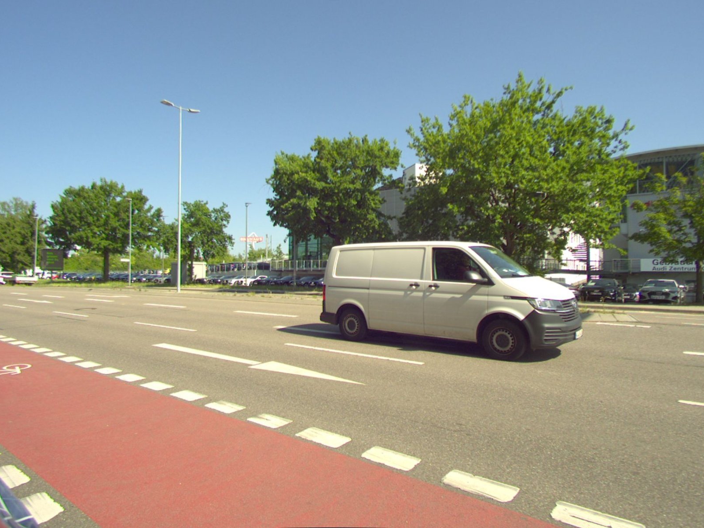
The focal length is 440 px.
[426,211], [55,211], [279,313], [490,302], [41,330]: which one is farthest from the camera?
[55,211]

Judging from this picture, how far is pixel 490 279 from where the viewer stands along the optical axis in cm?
749

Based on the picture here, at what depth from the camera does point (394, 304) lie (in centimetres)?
807

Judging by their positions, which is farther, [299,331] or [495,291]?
[299,331]

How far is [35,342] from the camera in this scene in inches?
358

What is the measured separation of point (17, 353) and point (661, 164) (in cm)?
4689

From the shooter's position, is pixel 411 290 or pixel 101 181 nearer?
pixel 411 290

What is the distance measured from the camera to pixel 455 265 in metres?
7.72

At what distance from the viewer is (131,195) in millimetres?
60539

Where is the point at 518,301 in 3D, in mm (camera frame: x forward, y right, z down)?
(7089, 2643, 584)

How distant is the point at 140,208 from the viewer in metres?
57.2

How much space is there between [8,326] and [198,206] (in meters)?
34.5

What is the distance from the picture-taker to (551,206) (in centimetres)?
2290

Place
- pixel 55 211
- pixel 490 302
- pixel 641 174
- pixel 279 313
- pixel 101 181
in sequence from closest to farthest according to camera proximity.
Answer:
pixel 490 302 < pixel 279 313 < pixel 641 174 < pixel 55 211 < pixel 101 181

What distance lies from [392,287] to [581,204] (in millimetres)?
17590

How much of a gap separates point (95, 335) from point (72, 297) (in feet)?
61.6

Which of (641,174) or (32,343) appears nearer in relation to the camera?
(32,343)

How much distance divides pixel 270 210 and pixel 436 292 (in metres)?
25.2

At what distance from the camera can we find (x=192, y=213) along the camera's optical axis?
4427 cm

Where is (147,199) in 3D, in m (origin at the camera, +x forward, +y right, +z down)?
(61.52, -29.16, -8.83)

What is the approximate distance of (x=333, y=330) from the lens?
9.03m

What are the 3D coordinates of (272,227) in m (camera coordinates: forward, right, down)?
(31.28, -5.68, -2.53)

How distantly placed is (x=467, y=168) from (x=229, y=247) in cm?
2910
